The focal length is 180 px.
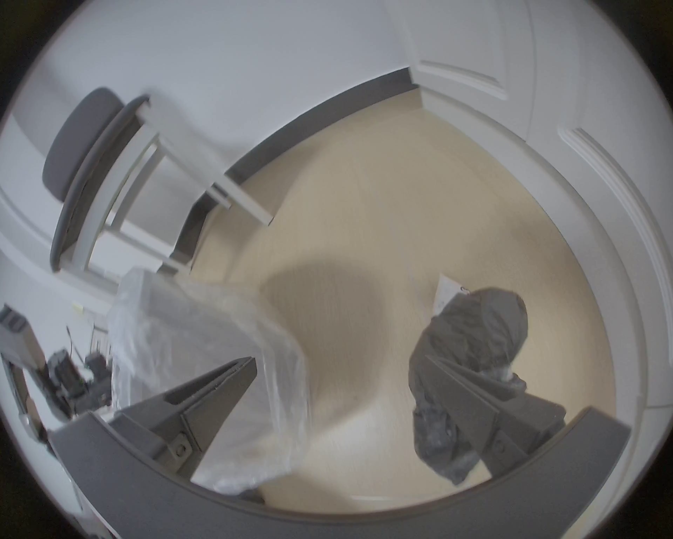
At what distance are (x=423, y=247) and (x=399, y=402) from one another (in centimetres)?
22.4

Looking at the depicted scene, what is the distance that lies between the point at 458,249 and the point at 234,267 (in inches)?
21.01

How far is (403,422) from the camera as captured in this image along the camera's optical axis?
0.603 ft

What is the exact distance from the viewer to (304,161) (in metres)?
0.55

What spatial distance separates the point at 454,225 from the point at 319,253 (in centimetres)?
24.8

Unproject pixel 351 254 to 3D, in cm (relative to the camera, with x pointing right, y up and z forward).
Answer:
(2.6, 2.9, 32.0)

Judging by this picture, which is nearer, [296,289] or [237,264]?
[296,289]

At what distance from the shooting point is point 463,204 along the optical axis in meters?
0.26

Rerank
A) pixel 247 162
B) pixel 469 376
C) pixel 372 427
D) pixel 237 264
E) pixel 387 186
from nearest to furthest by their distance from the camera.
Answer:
pixel 469 376 < pixel 372 427 < pixel 387 186 < pixel 237 264 < pixel 247 162

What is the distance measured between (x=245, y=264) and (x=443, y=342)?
0.48 m

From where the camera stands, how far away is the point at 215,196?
63.0 cm

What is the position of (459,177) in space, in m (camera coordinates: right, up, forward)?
(0.231, 0.175, 0.280)

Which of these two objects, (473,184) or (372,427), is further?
(473,184)

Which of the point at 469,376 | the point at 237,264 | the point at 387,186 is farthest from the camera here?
the point at 237,264

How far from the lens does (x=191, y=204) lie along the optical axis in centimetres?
74.3

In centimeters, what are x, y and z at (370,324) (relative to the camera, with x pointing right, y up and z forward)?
(4.9, -7.8, 25.8)

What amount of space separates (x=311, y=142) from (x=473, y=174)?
1.876ft

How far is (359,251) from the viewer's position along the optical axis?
316mm

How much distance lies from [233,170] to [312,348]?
810mm

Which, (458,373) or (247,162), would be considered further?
(247,162)

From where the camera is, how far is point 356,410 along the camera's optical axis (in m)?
0.21

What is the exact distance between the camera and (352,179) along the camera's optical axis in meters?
0.40

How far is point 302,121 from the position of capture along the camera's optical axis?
570 millimetres
